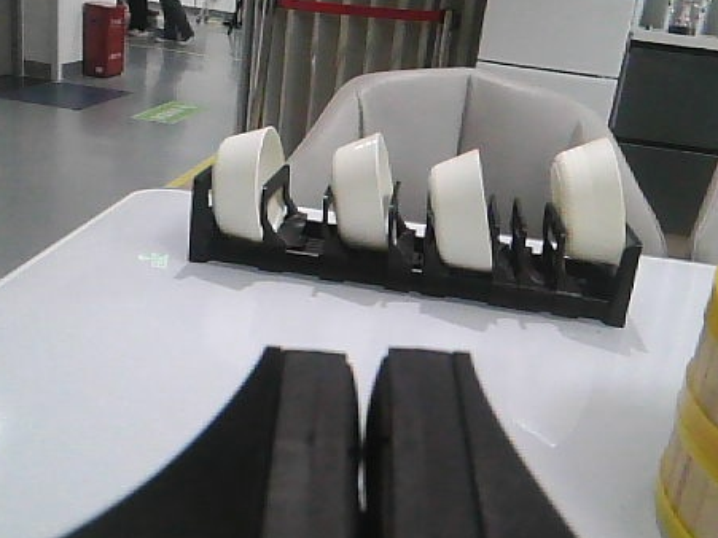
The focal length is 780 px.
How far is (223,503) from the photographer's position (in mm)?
78

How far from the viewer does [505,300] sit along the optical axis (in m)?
0.704

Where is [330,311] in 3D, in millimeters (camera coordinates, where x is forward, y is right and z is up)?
(662, -24, -36)

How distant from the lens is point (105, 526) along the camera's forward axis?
0.240ft

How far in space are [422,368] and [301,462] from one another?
2.7 cm

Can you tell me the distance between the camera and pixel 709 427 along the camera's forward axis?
15.70 inches

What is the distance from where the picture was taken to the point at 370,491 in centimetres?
8.9

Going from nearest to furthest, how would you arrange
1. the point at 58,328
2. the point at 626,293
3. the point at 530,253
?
1. the point at 58,328
2. the point at 626,293
3. the point at 530,253

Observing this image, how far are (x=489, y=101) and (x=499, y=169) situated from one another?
9.6 centimetres

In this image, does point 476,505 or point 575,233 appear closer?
point 476,505

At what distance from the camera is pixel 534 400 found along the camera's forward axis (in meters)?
0.561

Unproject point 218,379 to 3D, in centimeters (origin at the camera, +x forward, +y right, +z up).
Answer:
(53.7, -9.5, -7.5)

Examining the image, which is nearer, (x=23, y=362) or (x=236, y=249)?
(x=23, y=362)

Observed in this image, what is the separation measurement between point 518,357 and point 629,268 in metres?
0.144

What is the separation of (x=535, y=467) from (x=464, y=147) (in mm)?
640

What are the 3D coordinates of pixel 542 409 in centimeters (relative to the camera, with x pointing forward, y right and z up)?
(55.0, 12.8, -9.8)

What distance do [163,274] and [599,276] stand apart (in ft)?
1.284

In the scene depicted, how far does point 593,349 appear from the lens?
651 millimetres

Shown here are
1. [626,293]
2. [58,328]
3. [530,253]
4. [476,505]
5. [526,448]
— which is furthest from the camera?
[530,253]

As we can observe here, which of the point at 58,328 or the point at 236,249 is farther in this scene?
the point at 236,249

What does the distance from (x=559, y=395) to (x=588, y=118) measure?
1.820ft

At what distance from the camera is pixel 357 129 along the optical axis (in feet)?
3.354

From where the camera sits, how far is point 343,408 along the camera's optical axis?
0.099 meters
